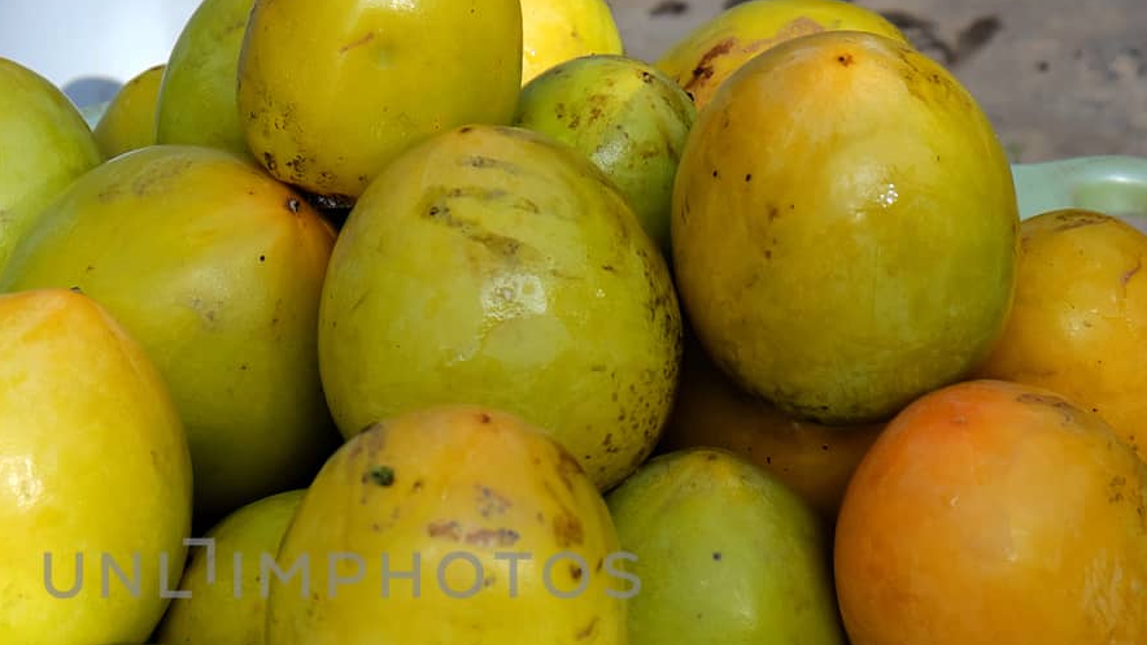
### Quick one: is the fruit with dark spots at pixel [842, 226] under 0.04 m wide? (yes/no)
no

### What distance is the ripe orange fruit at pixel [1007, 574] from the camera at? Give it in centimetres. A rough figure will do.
57 cm

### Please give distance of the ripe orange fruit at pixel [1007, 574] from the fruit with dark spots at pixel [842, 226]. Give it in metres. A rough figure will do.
0.07 m

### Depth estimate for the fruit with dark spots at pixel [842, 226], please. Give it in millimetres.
583 mm

